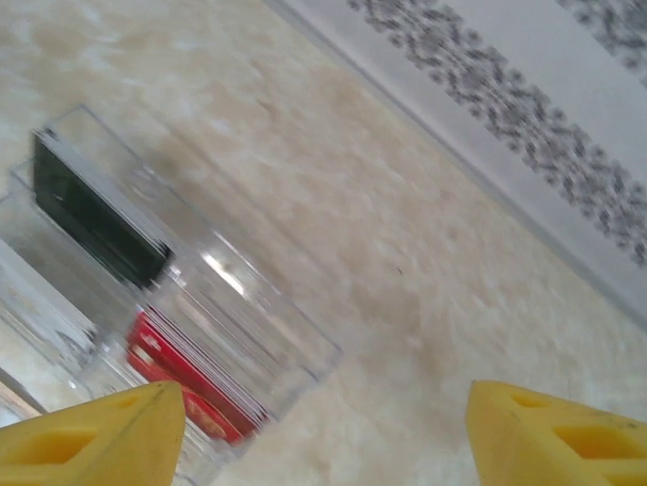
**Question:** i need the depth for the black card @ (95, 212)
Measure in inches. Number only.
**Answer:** 8.5

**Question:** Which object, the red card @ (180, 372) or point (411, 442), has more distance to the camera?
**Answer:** point (411, 442)

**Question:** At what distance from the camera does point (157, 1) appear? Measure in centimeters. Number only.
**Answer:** 39.4

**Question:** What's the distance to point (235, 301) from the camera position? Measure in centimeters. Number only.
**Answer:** 32.2

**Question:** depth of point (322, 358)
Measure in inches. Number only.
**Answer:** 13.1

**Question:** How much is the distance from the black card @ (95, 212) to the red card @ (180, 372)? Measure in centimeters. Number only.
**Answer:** 9.6

